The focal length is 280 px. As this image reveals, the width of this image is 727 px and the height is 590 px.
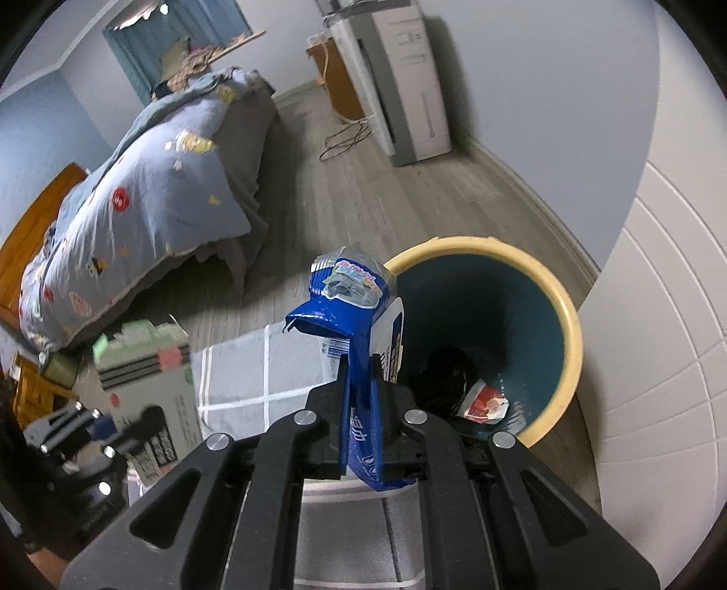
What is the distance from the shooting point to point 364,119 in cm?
127.2

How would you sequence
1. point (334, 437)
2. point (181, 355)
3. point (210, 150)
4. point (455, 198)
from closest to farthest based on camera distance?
1. point (334, 437)
2. point (181, 355)
3. point (210, 150)
4. point (455, 198)

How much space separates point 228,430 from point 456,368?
36.9 cm

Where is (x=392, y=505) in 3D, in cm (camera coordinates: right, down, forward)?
(3.3, 20.4, 21.7)

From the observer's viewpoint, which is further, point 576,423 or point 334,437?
point 576,423

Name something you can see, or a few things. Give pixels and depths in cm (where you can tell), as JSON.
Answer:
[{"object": "crumpled blue snack wrapper", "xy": [359, 313], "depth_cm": 10.4}, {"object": "blue patterned quilt", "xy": [159, 195], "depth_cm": 54.9}, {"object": "red-and-white scrap", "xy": [484, 404], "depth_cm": 40.6}, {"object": "bin", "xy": [564, 309], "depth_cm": 23.4}, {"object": "white panelled wall", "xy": [659, 341]}]

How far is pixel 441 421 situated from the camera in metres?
0.077

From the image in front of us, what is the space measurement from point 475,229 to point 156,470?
752mm

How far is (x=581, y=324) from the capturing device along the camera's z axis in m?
0.334

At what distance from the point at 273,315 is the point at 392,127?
0.693 metres

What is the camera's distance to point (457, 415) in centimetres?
39.2

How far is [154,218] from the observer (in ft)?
1.901

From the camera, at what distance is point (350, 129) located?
4.108ft

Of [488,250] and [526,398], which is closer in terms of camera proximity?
[488,250]

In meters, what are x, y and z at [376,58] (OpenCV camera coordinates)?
(0.050, -0.691, 0.586)

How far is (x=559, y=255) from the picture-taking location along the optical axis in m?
0.539

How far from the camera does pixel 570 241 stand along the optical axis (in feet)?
1.572

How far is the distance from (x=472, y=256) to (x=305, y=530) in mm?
376
